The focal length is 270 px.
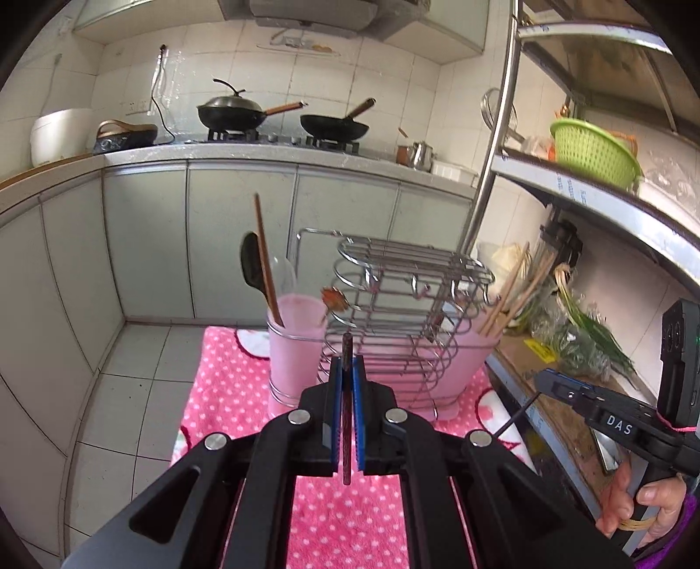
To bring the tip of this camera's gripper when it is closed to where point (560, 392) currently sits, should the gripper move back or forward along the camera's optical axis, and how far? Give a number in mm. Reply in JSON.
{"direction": "forward", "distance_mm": 25}

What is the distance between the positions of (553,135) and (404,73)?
4.122 ft

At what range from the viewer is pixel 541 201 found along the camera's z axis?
611 mm

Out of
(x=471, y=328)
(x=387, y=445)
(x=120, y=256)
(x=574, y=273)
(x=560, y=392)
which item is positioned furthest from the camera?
(x=120, y=256)

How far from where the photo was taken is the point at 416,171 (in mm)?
950

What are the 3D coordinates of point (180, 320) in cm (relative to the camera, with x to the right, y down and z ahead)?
(-74.5, 10.2, 103.7)

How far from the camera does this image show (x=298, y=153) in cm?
81.0

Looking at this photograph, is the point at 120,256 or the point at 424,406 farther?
the point at 120,256

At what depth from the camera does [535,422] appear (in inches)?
15.34

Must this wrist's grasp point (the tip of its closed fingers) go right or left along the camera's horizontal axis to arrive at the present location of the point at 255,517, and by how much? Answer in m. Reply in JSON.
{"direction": "left", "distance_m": 0.019}

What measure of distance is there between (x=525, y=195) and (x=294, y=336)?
100.2 centimetres

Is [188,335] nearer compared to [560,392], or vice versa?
[560,392]

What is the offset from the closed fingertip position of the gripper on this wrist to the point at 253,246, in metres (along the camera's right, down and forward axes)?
(-0.081, -0.078, 0.087)

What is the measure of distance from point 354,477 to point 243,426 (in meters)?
0.152

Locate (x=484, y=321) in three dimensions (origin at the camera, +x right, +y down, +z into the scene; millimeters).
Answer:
(169, 30, 302)

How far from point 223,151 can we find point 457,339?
877 millimetres

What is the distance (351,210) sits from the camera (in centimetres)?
98.4

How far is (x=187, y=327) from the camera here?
107.2 centimetres

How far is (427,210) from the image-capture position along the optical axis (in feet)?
3.488

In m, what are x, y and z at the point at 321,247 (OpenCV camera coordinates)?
(-0.102, -0.192, 1.038)

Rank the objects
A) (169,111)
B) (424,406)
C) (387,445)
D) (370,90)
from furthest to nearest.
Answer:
(370,90) > (169,111) > (424,406) > (387,445)

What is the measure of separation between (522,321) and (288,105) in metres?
1.062

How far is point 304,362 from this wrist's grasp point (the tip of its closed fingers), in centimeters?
14.3

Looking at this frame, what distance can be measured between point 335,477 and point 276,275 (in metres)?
0.242

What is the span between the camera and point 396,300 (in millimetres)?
1287

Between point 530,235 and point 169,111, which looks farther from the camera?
point 169,111

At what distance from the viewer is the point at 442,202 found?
105.8 cm
